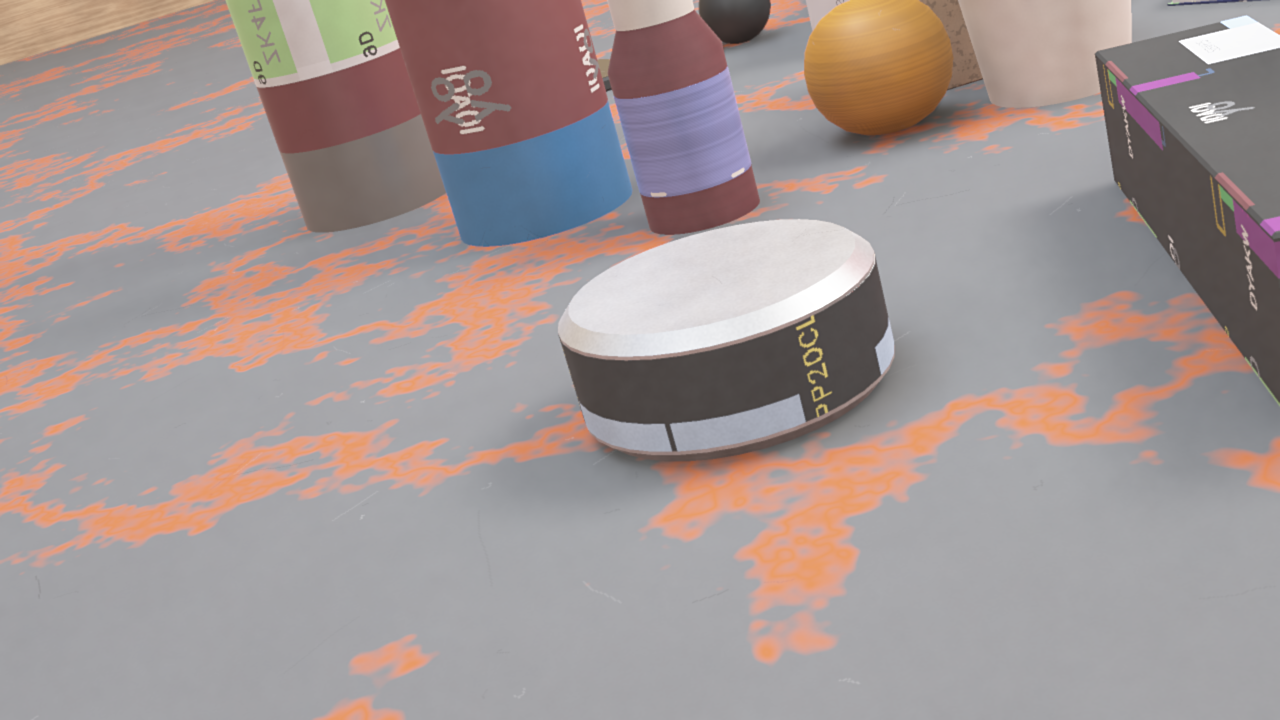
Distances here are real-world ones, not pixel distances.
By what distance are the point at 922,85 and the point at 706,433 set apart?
273 mm

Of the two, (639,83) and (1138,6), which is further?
(1138,6)

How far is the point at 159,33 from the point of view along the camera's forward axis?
2272 mm

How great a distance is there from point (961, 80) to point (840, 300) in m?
0.32

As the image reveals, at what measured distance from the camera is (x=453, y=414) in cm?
44.7

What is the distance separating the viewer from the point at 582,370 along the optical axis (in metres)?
0.38

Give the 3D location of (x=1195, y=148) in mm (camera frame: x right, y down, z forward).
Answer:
(132, -50, 356)

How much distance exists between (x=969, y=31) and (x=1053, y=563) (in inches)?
14.35

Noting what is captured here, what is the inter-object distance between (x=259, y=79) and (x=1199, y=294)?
1.523 feet

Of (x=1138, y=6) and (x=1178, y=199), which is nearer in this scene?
(x=1178, y=199)

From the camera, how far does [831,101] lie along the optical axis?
23.54 inches

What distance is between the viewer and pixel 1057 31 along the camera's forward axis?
57.6 centimetres

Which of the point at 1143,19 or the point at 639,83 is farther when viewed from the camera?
the point at 1143,19

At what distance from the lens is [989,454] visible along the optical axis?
13.22 inches

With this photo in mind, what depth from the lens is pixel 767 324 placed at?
35.6 cm

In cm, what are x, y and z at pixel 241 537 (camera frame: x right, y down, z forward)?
(-10.7, 4.8, 40.3)

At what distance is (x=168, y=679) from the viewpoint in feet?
1.11
